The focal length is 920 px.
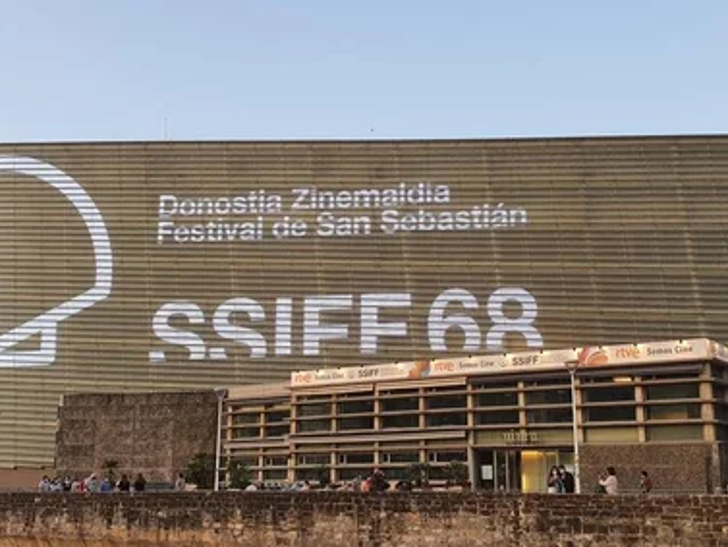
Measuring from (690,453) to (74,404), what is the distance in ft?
151

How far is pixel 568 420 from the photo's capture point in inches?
1950

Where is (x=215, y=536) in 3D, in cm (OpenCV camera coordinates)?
(-514, 912, 3227)

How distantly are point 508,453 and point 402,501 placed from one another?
2423 cm

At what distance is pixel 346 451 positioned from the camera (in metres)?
57.1

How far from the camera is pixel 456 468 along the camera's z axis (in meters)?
51.6

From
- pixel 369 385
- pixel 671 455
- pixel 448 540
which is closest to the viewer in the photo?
pixel 448 540

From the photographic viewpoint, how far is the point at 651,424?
151 ft

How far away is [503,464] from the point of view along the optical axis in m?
51.7

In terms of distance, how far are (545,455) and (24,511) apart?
88.1 feet

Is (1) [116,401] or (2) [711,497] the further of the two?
(1) [116,401]

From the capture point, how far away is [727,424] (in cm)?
4644

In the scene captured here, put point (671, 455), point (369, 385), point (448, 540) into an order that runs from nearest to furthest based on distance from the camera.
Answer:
point (448, 540) < point (671, 455) < point (369, 385)

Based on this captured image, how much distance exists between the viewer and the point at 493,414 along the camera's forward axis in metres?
52.3

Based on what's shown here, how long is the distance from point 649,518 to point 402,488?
11.9 metres

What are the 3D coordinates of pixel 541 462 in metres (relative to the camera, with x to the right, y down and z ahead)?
(9.95, 10.60, 50.78)

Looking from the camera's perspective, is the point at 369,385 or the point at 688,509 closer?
the point at 688,509

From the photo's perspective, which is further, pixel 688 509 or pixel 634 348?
pixel 634 348

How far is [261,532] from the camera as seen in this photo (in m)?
31.2

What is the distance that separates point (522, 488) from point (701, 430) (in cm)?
1087

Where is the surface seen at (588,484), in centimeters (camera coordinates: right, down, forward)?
(1152, 1083, 4647)

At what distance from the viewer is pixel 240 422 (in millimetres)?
65691

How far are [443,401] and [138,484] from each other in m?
21.2
